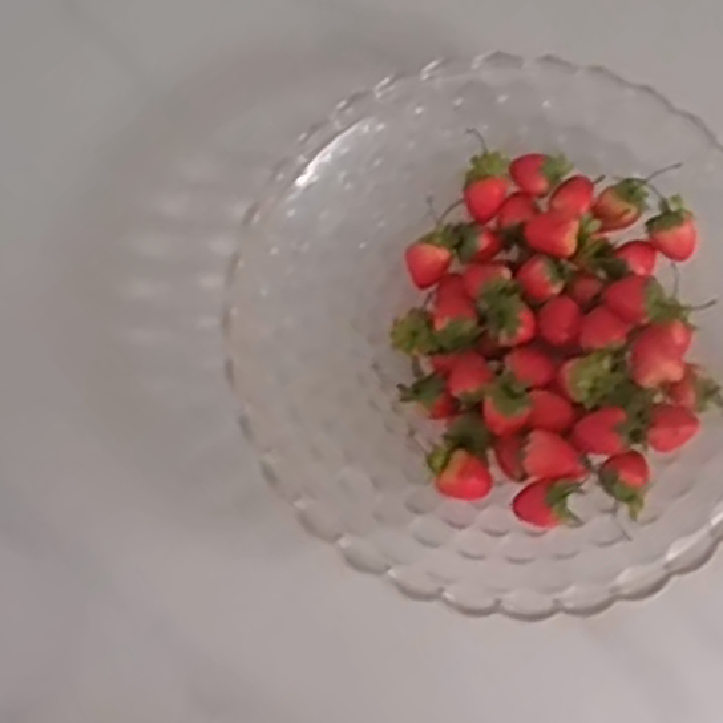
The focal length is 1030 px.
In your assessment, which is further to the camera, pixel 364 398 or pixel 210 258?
pixel 210 258

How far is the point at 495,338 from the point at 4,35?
16.98 inches

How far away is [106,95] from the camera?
0.751 m

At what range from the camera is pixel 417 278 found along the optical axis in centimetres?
68.9

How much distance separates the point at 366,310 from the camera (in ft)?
2.273

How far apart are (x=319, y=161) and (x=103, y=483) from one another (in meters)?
0.260

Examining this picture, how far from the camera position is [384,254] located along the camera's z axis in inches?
27.10

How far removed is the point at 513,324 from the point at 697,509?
15.9cm

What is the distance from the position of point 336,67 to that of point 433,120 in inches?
4.65

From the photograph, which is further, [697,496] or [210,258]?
[210,258]

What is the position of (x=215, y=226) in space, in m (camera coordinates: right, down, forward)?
(-0.105, -0.097, 0.734)

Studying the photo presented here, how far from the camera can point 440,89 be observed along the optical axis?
680 mm

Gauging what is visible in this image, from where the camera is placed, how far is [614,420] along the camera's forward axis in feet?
2.052

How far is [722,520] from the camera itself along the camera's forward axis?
2.008ft

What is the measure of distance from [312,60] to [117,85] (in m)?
0.147

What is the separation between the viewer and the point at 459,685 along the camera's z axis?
2.149 ft

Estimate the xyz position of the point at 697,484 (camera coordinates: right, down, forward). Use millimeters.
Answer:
(208, 76, 650)

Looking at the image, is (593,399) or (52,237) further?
(52,237)

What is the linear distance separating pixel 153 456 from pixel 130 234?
0.158m

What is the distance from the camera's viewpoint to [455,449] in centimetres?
64.2

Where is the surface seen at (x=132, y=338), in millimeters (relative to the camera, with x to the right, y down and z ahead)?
(-158, -16, 705)
